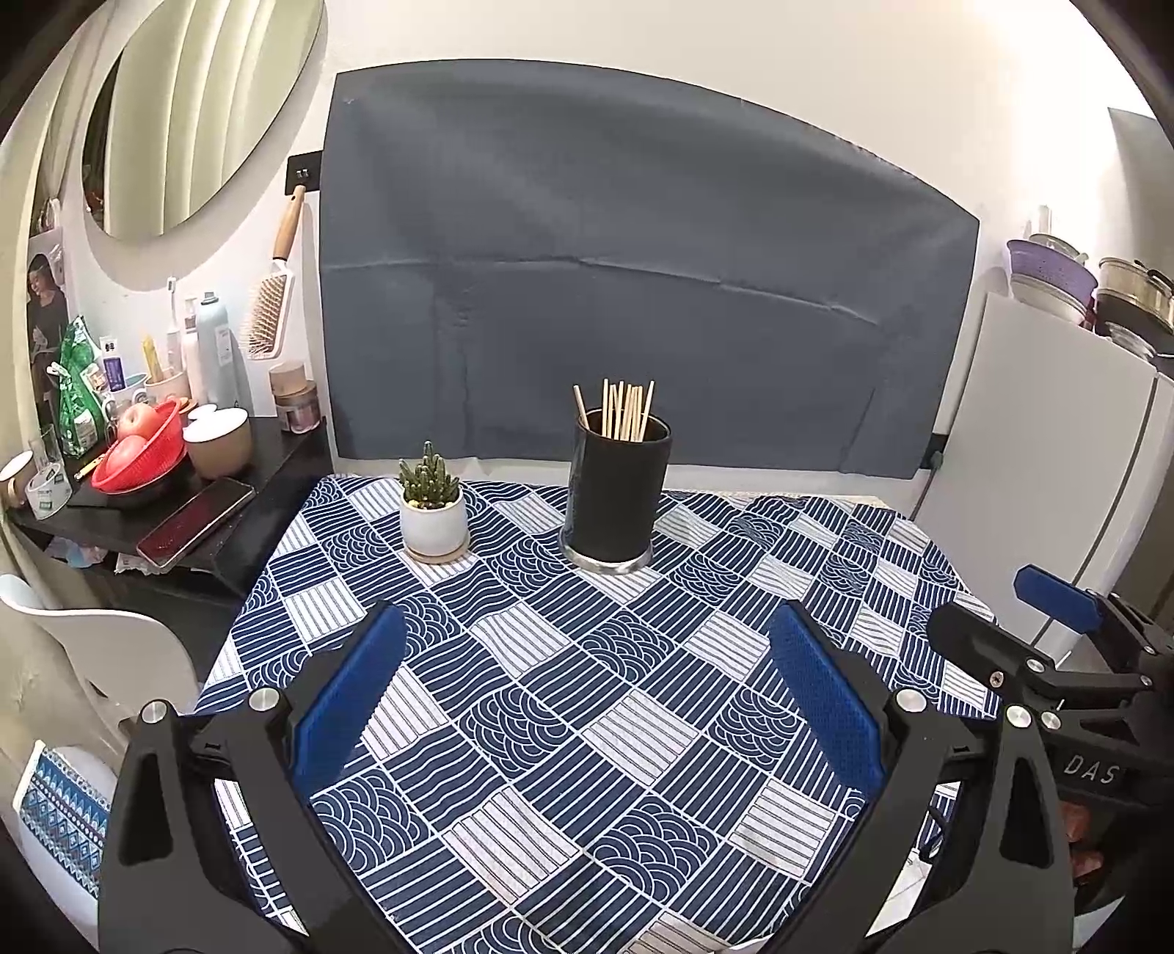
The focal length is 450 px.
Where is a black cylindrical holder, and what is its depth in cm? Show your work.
Pixel: (617, 478)
Edges: (569, 486), (659, 498)
Span in pixels = sqrt((659 - 569)^2 + (498 - 486)^2) = 91 px
Physical span ≈ 9.9 cm
Depth = focal length * physical span / span in pixels = 450 * 9.9 / 91 = 49.0 cm
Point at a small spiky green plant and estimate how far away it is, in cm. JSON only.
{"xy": [430, 488], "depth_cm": 46.5}
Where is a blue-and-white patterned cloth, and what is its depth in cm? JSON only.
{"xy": [585, 763], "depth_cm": 30.6}
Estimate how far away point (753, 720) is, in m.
0.35
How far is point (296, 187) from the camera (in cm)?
43.7
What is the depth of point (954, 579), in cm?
54.1
